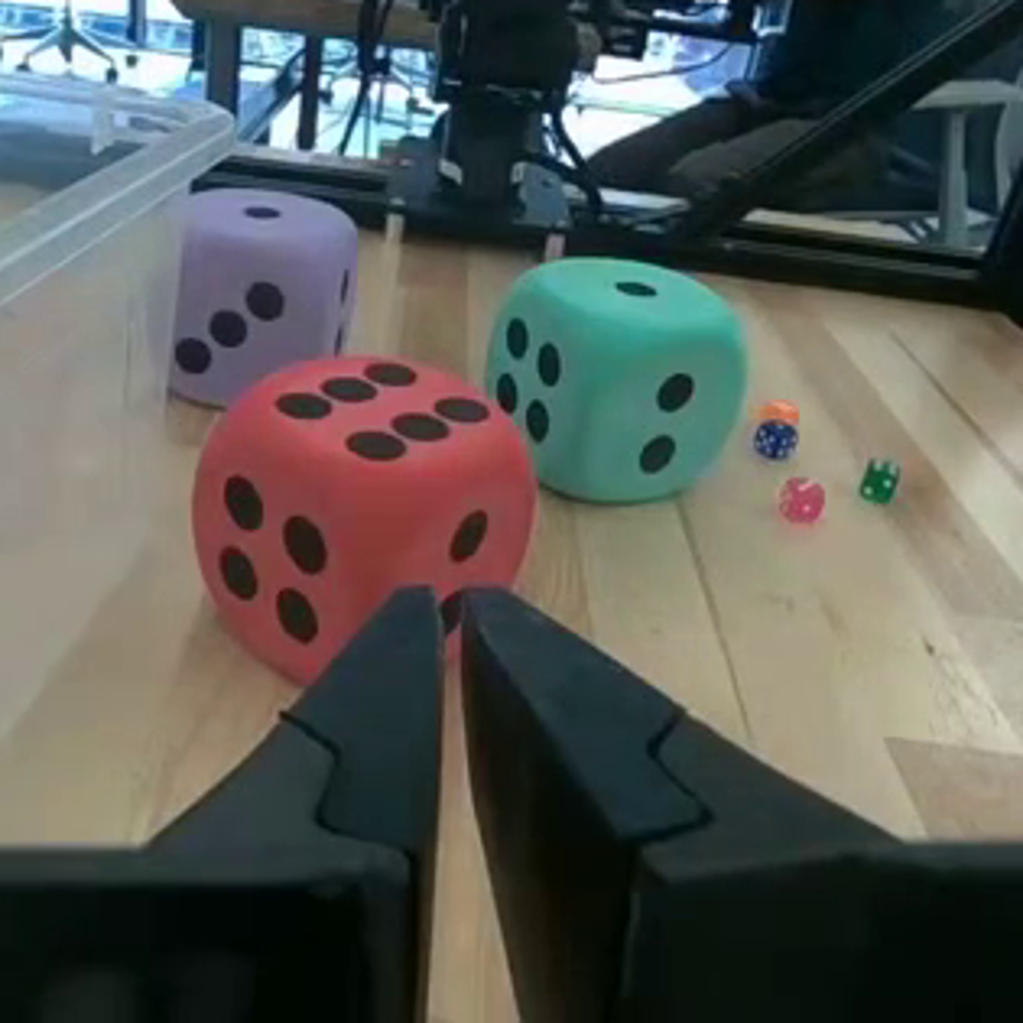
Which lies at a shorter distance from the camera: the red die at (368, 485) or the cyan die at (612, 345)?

red die

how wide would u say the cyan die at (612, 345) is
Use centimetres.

10.6

